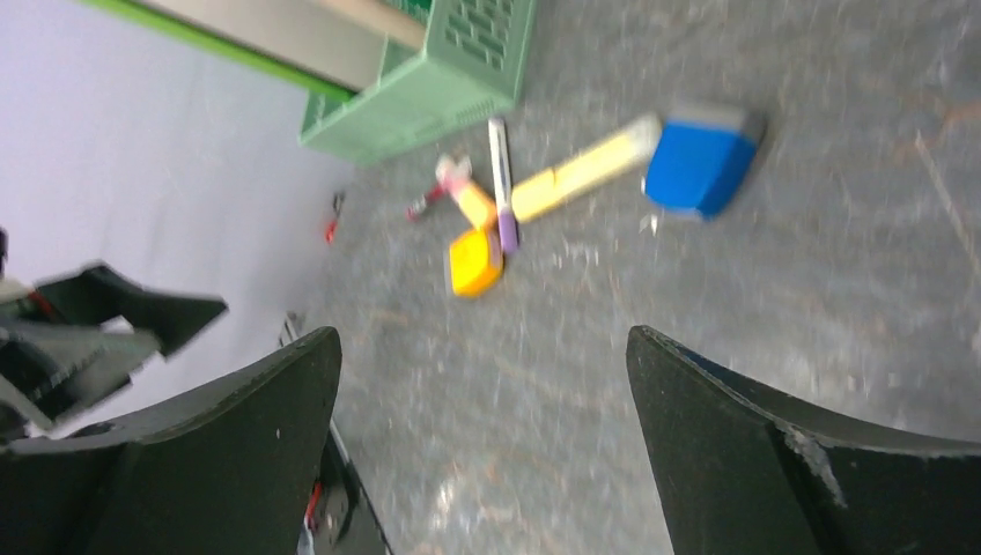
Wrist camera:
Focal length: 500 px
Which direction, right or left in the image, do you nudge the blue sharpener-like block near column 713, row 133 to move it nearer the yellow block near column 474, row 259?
left

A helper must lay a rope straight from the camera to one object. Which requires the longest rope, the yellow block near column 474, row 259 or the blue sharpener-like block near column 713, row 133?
the yellow block

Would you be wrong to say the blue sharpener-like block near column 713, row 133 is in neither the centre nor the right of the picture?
yes

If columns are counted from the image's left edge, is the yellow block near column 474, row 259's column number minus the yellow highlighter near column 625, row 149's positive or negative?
negative

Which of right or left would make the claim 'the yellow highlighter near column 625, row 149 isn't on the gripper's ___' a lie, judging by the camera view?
right

